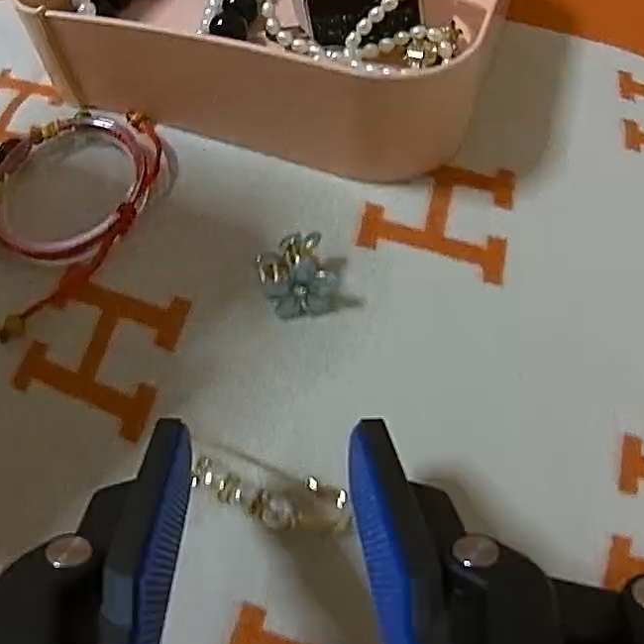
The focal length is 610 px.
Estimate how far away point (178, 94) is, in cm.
19.4
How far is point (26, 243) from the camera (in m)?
0.19
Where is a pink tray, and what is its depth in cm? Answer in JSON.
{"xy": [324, 116], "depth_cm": 17.2}
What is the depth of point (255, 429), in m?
0.15
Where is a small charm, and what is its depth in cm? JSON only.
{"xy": [296, 281], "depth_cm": 17.4}
